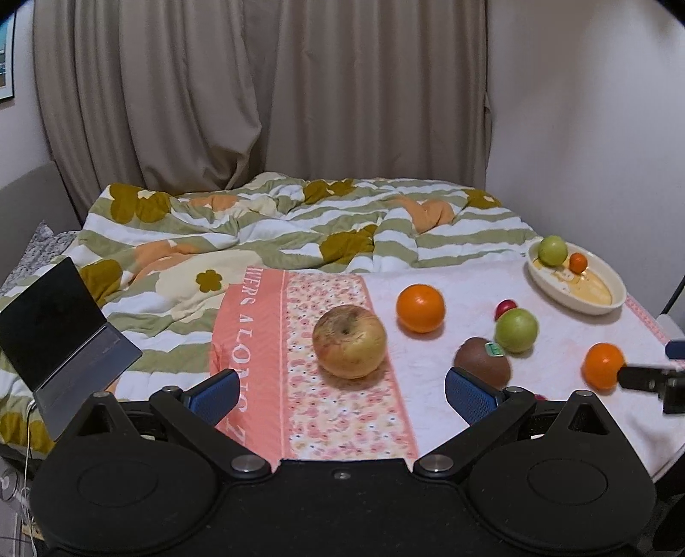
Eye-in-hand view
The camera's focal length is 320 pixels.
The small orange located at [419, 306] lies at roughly 348 mm from the camera.
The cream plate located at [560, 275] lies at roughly 459 mm from the camera.
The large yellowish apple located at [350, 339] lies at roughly 289 mm from the camera.
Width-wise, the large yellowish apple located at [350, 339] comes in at 69 mm.
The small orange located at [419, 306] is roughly 57 mm across.
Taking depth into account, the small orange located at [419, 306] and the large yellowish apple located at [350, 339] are 102 mm apart.
